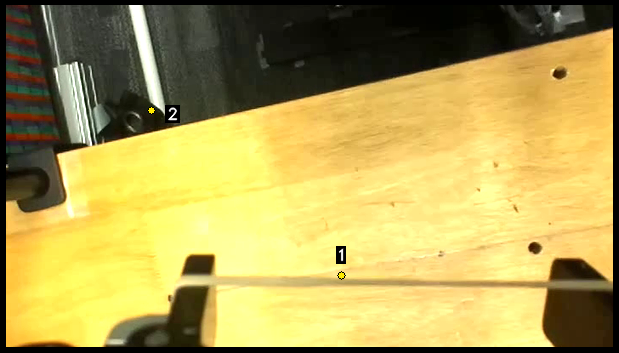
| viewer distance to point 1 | 0.51 m |
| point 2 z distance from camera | 1.42 m |
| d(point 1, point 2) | 1.01 m |
